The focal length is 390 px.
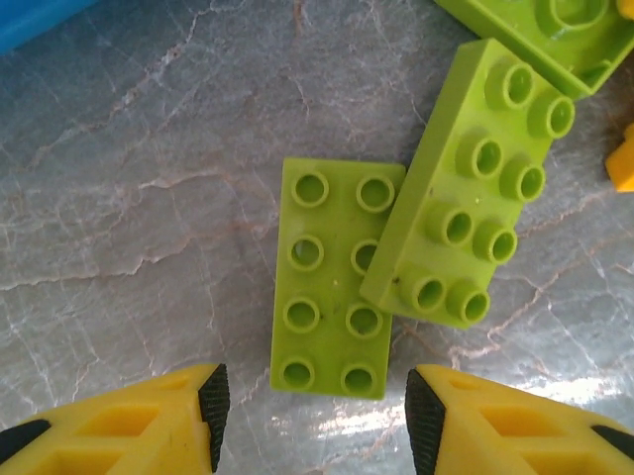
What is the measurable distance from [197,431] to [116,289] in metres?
0.062

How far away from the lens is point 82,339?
0.392ft

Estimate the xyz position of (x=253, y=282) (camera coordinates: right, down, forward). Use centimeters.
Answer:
(-1.7, 1.3, 11.4)

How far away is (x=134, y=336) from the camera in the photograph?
0.388 feet

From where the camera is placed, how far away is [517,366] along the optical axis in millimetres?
111

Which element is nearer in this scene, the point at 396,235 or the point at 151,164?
the point at 396,235

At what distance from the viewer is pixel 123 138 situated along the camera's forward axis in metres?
0.112

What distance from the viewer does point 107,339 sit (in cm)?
11.9

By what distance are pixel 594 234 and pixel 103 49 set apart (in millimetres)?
147

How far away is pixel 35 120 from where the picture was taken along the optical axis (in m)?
0.113

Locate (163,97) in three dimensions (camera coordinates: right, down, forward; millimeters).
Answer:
(-42, -40, 110)

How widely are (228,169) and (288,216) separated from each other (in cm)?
2.5

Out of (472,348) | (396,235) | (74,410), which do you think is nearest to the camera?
(74,410)

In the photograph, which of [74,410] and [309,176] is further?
[309,176]

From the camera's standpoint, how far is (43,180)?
11.5 centimetres

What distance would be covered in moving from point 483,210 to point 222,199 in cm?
7.0

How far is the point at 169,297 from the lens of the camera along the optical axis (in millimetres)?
116
